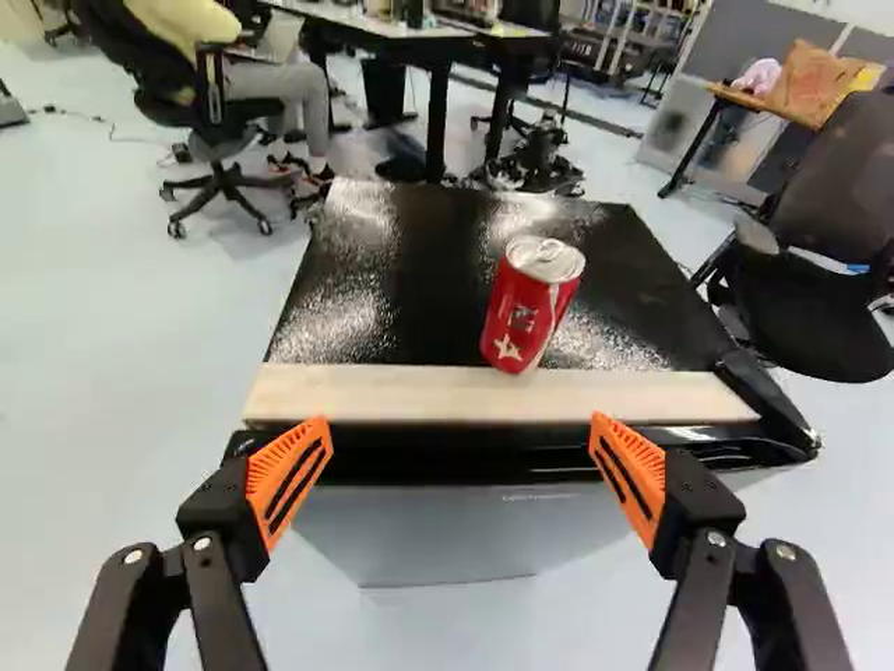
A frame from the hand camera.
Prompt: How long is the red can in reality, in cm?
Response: Roughly 11.0 centimetres.

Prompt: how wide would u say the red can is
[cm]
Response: Roughly 5.5 centimetres.

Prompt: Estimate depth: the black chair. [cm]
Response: Roughly 100.1 centimetres.

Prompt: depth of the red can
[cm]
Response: Roughly 23.0 centimetres.

